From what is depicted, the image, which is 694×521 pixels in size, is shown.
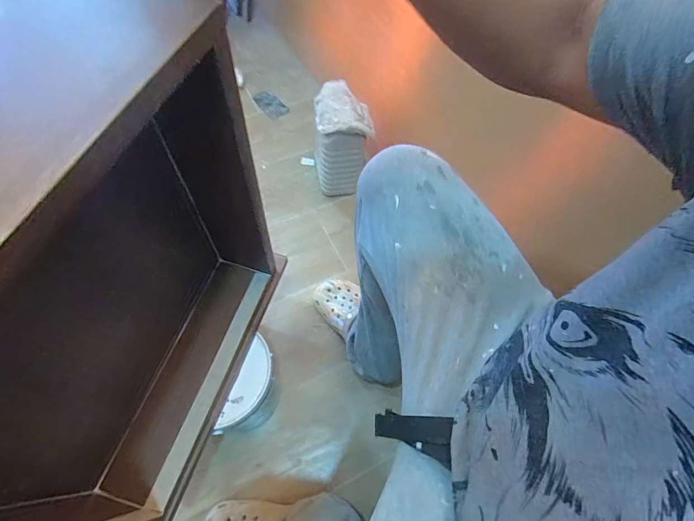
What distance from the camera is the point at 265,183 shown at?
1.015 metres

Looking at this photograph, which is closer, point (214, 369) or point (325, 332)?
point (214, 369)

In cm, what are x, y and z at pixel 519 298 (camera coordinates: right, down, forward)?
(20.4, 4.4, 43.3)

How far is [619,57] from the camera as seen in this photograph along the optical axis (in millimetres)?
245

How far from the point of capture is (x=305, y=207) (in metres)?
1.005

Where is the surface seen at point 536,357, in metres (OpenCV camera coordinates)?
(0.153, 0.078, 0.297)

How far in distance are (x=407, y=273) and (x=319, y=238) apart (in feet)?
1.835

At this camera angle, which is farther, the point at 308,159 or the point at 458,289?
the point at 308,159

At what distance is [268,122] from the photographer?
1119 millimetres

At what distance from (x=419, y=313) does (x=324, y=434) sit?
1.509ft

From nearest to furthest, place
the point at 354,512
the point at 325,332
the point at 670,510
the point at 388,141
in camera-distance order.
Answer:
1. the point at 670,510
2. the point at 354,512
3. the point at 325,332
4. the point at 388,141

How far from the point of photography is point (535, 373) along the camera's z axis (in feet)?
0.983

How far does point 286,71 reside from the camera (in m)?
1.251

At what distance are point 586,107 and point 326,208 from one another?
754mm

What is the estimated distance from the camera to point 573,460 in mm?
259

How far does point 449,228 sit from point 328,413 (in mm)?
513

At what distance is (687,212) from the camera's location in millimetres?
213

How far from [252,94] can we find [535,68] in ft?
3.396

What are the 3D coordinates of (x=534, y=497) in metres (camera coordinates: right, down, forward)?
(0.137, 0.174, 0.269)

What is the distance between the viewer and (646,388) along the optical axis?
22.5 cm

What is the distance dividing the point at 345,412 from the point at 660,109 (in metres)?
0.702

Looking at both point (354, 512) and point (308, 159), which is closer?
point (354, 512)

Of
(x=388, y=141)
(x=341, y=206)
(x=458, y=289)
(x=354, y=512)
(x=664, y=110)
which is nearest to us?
(x=664, y=110)
